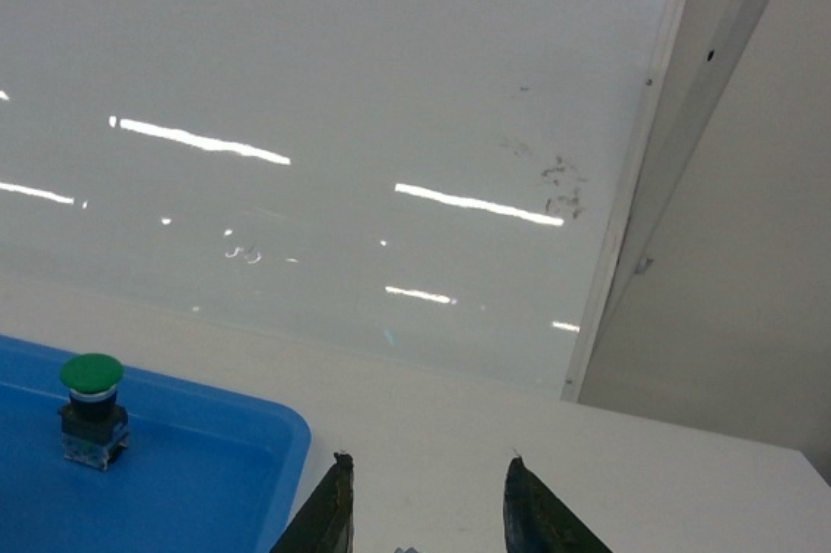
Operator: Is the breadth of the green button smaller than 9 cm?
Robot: Yep.
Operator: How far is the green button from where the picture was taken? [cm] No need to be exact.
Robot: 38 cm.
